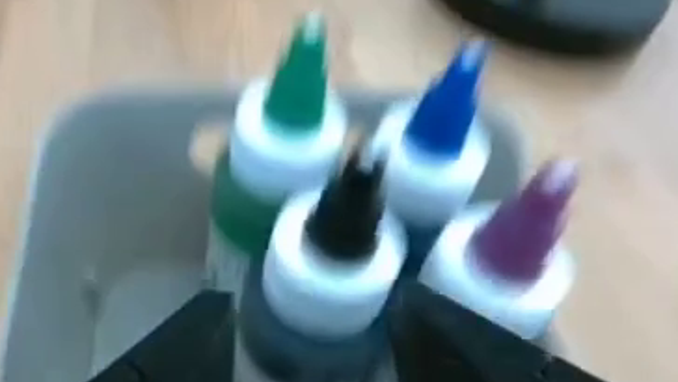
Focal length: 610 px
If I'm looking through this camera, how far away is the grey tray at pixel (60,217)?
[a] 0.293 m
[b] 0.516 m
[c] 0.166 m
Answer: c
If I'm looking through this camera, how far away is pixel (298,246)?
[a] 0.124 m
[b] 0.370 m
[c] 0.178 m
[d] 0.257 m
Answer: a
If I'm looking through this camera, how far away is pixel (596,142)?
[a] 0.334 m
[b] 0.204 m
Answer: a
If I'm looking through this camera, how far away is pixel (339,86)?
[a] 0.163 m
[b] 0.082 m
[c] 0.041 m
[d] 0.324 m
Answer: d
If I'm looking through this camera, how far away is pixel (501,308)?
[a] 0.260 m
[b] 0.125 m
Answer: b
